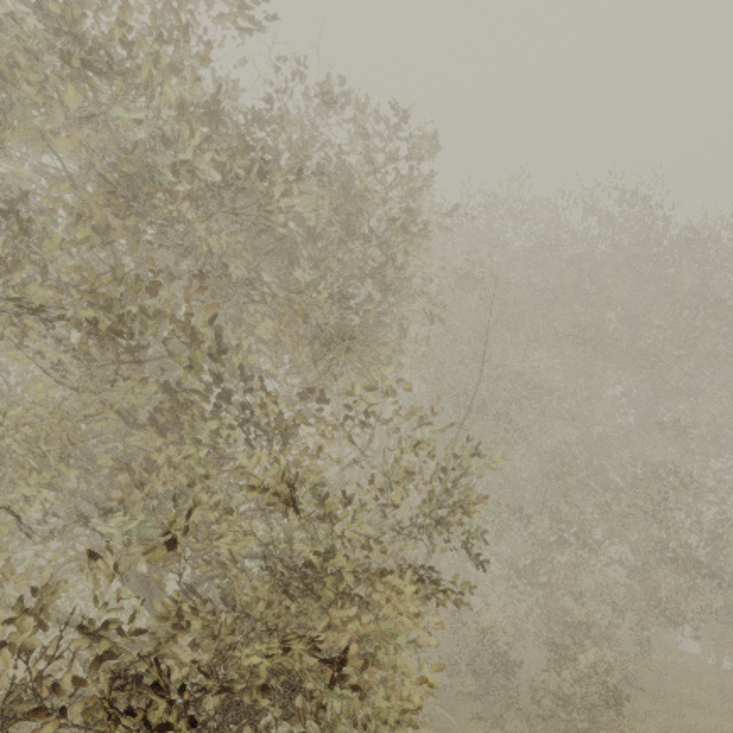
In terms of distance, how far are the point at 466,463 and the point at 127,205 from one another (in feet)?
13.0

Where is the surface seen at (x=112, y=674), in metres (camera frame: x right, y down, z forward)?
(-1.81, 2.23, 3.91)

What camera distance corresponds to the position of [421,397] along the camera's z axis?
11.3m

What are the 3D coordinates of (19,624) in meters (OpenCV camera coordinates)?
(-2.33, 1.76, 3.78)

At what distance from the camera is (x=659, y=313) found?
600 inches

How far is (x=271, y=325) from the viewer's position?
6131mm

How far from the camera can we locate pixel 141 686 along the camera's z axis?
3.96 meters

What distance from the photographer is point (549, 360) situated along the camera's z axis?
1484 centimetres

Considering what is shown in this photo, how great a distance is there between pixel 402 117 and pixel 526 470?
14.0 m

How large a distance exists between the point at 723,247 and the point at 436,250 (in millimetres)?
8034

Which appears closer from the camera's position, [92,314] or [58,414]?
[92,314]

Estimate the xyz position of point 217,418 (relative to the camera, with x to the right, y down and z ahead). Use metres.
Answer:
(-1.42, 0.52, 5.41)

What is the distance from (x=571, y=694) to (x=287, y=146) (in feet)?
42.9

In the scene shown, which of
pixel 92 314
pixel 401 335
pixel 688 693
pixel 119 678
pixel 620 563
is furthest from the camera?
pixel 620 563

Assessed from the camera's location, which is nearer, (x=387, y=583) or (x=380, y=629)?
(x=387, y=583)

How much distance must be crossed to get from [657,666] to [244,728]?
16.5 m

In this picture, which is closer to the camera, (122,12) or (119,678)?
(119,678)

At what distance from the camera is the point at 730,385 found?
1711cm

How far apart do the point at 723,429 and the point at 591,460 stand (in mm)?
4515

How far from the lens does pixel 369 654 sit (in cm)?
528

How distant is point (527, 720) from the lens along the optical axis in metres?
12.2

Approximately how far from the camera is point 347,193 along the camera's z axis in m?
7.59

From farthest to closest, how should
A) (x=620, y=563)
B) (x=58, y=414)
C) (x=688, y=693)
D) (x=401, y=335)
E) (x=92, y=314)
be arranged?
(x=620, y=563) > (x=688, y=693) > (x=401, y=335) > (x=58, y=414) > (x=92, y=314)
